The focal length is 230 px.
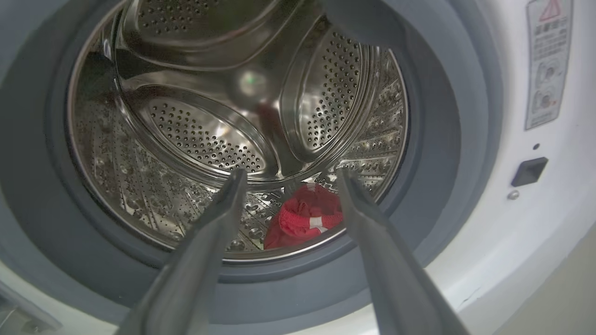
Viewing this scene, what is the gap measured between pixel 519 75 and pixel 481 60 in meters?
0.033

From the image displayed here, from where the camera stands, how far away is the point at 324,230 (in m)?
0.365

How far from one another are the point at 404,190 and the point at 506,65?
139 mm

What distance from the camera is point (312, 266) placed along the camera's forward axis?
28.8cm

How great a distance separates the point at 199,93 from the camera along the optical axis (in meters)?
0.470

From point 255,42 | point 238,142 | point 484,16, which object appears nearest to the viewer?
point 484,16

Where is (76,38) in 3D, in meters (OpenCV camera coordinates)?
(-0.125, -0.070, 0.123)

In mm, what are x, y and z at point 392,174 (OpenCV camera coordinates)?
(108, 14, 255)

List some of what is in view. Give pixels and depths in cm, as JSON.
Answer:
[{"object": "perforated steel drum", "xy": [200, 135], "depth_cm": 53.2}, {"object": "red garment", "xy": [305, 216], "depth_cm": 39.6}]

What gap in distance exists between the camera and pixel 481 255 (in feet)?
0.732

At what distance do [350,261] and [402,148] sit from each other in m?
0.141

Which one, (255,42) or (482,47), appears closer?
(482,47)

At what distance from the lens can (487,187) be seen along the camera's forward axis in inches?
6.87

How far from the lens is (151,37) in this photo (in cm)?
40.1

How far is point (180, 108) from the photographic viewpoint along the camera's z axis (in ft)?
1.600

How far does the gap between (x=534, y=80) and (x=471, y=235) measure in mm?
144

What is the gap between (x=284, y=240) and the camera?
358 millimetres

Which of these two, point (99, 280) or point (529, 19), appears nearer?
point (529, 19)
